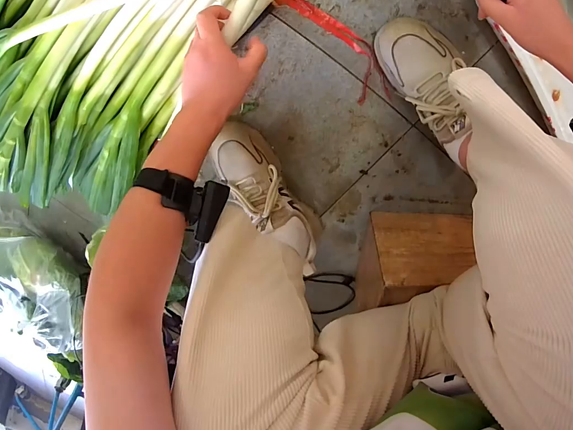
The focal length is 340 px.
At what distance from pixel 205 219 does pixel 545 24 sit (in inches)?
16.02

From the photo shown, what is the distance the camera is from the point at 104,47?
1.190 feet

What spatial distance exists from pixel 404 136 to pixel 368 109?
8.1cm

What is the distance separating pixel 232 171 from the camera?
21.40 inches

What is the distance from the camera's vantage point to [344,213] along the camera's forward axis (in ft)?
2.118

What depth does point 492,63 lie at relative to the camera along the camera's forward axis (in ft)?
1.410

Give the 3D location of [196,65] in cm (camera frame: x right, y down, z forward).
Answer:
(-10.4, -16.3, 34.5)

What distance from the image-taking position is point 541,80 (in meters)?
0.401

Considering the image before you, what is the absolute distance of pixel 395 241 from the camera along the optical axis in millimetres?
568

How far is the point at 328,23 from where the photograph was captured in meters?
0.428

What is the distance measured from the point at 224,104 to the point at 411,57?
0.257 meters

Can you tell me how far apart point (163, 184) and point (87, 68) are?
0.740 ft

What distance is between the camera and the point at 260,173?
20.91 inches

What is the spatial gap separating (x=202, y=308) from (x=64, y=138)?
34.8 centimetres

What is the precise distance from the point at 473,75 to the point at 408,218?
14.58 inches

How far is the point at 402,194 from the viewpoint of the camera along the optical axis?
61.2cm

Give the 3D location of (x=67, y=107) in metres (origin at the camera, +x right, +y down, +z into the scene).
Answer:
(-0.326, -0.147, 0.405)

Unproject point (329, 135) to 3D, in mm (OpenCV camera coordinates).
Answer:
(69, -130, 543)
